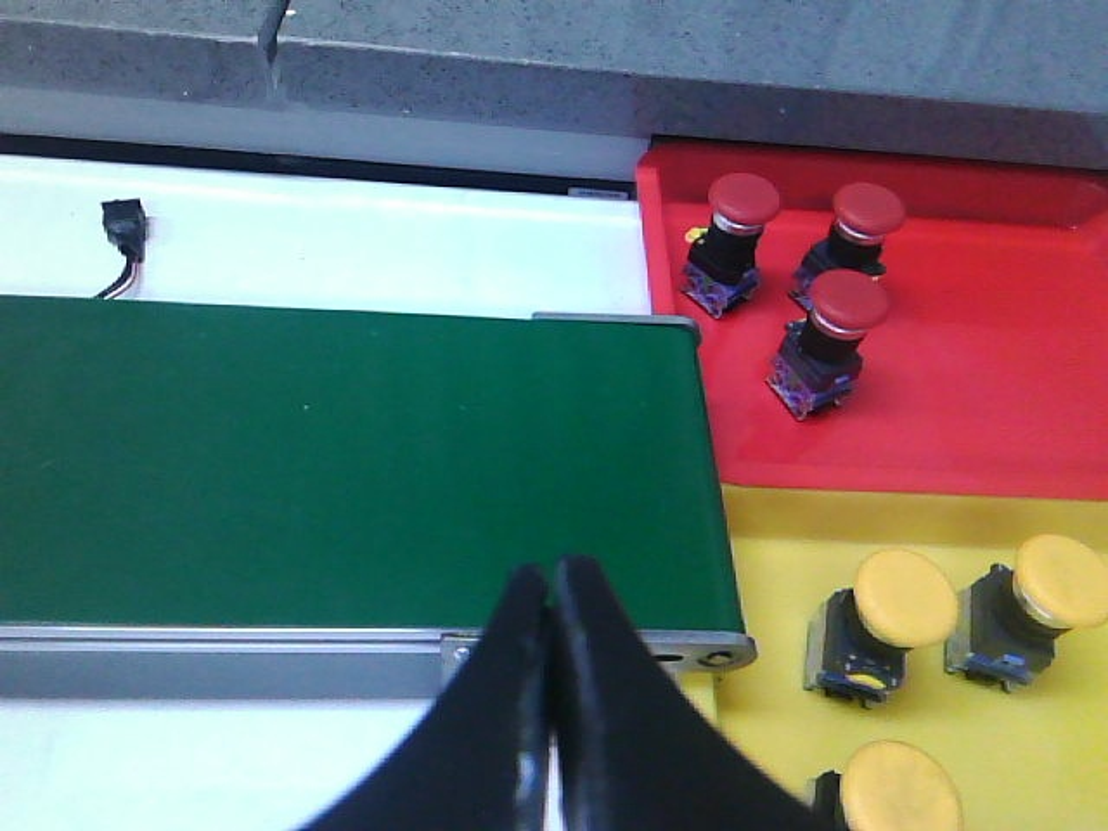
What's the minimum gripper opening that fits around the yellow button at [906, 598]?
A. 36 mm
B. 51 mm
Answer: A. 36 mm
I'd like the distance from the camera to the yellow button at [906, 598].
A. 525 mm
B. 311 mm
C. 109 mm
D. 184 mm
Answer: B. 311 mm
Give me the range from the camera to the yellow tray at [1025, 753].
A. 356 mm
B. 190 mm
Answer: A. 356 mm
